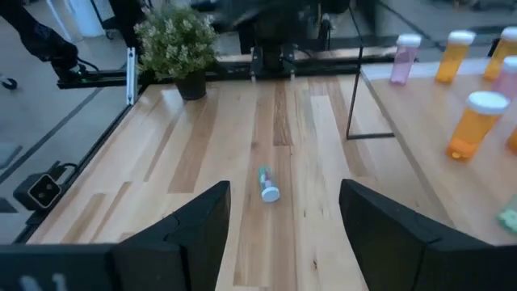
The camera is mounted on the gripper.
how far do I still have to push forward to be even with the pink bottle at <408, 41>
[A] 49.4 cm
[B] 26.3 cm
B
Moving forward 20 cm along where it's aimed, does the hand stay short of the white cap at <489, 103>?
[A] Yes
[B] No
B
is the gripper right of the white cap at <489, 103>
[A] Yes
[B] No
B
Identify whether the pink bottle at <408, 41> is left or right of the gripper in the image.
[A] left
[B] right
B
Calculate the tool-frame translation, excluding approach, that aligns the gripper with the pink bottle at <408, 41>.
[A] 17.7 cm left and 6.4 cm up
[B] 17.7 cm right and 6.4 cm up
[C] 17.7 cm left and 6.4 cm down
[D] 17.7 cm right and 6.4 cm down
B
